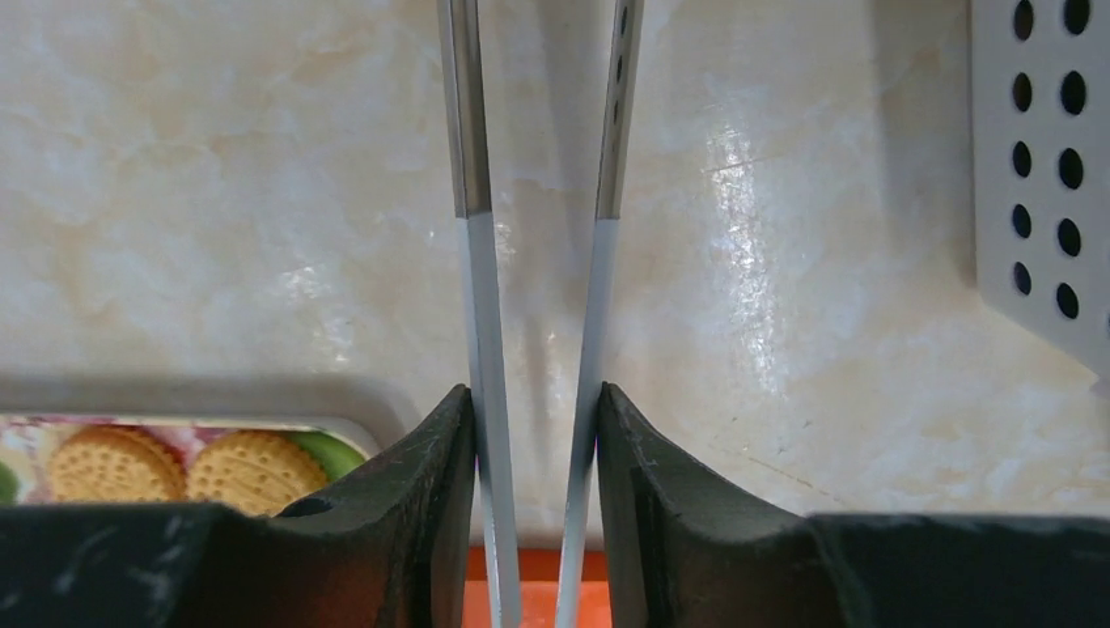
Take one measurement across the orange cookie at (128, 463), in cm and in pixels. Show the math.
Actual size ≈ 4.6 cm
Opposite edges: (47, 463), (177, 463)
Size in pixels = 177 - 47 = 130 px
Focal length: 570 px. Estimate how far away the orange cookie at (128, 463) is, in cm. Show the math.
Depth = focal length * actual size / size in pixels = 570 * 4.6 / 130 = 20.2 cm
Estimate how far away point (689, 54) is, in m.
0.148
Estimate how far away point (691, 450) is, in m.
0.194
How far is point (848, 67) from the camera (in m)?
0.146
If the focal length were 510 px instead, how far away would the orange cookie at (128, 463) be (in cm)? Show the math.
Depth = focal length * actual size / size in pixels = 510 * 4.6 / 130 = 18.0 cm
